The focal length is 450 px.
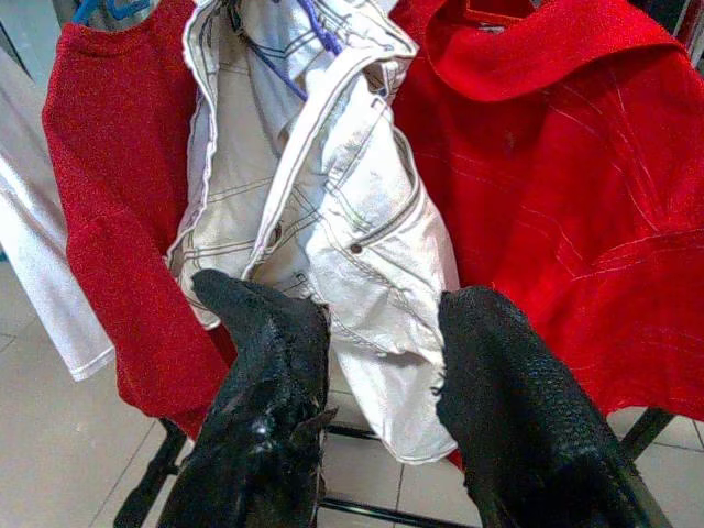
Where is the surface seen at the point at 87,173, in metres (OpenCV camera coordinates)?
(-0.178, -0.057, 0.295)

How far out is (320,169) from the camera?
29.5cm

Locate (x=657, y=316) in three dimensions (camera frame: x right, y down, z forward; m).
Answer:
(0.202, 0.038, 0.294)

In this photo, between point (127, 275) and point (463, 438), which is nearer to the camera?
point (463, 438)

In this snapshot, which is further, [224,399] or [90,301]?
[90,301]

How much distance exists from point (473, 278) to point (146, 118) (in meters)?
0.316

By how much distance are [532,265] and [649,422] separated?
48.0cm

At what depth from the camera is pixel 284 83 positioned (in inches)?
15.87

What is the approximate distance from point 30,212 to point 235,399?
42.5 cm

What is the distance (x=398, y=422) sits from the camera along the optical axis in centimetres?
51.5

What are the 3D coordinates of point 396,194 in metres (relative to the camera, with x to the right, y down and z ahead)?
(0.027, -0.041, 0.281)

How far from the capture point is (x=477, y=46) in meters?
0.306

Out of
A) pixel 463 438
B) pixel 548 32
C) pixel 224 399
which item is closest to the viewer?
pixel 224 399

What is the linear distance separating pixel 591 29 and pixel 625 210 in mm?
112

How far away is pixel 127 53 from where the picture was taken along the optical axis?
330 mm

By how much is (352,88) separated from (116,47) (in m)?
0.187

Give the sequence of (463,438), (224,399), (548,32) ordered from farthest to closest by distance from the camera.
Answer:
1. (548,32)
2. (463,438)
3. (224,399)

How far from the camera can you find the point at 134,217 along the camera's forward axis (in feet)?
1.017

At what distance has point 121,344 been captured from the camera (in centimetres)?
33.5

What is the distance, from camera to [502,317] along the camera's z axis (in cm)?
7.9

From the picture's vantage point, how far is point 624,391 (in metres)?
0.336

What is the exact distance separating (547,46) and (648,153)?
88 millimetres

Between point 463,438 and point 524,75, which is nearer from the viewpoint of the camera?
point 463,438
